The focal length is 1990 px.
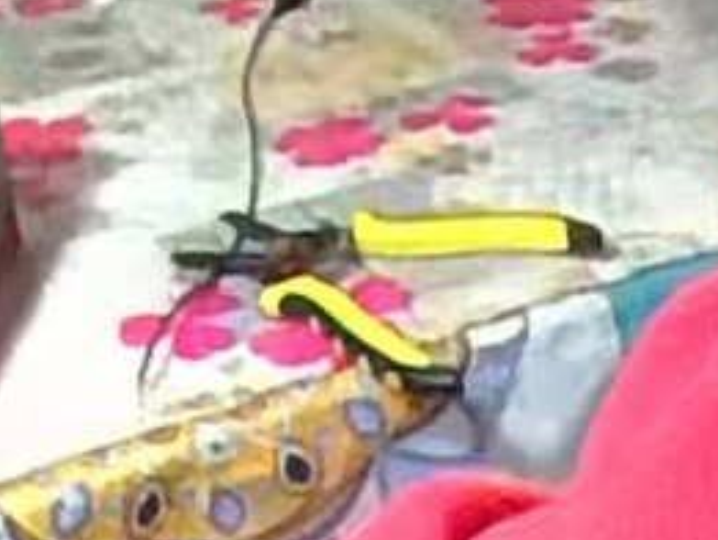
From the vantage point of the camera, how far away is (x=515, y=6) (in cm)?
101.8

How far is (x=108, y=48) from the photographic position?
1.031 meters

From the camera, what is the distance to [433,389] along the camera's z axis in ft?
2.420

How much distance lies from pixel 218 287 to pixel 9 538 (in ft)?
0.465

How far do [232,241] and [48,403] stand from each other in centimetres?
12.5

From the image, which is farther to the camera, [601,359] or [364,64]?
[364,64]

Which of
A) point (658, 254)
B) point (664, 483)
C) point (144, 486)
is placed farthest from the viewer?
point (658, 254)

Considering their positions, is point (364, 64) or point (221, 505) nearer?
point (221, 505)

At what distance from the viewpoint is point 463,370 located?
2.452 feet

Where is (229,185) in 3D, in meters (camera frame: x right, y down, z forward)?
(-0.056, -0.036, 0.865)

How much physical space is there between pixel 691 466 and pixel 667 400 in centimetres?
1.4

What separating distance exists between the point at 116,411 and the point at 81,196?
6.94 inches

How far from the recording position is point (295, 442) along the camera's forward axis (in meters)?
0.728

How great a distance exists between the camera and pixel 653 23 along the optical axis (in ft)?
3.285

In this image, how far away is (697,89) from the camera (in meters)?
0.911

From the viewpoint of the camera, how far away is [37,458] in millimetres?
710

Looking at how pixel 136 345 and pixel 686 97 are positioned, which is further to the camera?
pixel 686 97

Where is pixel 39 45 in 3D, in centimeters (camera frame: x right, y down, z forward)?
(-16.7, -11.7, 103.5)

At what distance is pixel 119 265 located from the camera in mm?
816

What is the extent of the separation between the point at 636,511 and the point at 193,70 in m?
0.737

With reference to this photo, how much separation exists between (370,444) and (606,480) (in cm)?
44.2

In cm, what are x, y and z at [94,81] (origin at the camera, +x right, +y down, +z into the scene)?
(-13.2, -9.4, 98.9)

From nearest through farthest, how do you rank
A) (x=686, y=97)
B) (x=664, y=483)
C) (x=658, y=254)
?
(x=664, y=483)
(x=658, y=254)
(x=686, y=97)
